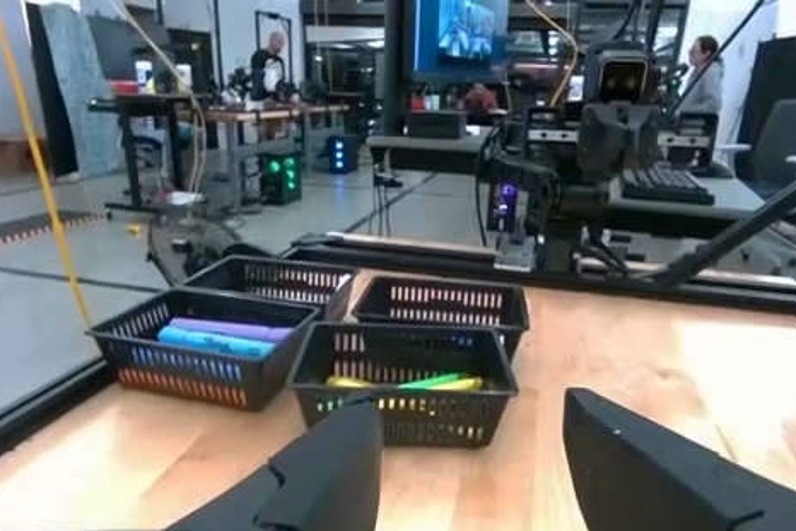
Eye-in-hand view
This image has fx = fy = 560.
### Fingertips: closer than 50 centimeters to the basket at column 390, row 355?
yes

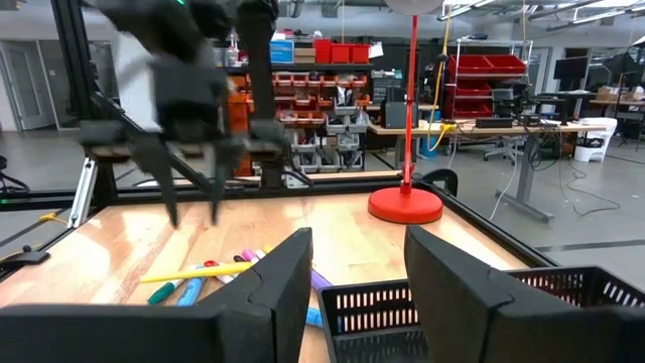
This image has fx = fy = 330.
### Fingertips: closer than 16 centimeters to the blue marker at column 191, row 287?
no

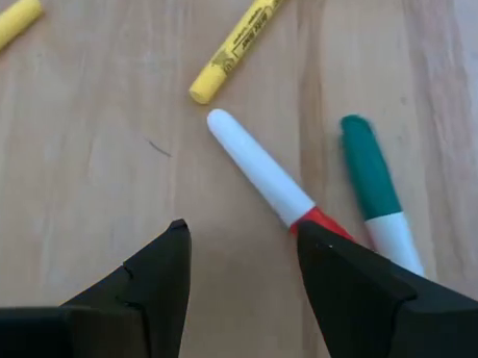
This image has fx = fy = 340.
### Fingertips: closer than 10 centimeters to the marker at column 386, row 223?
yes

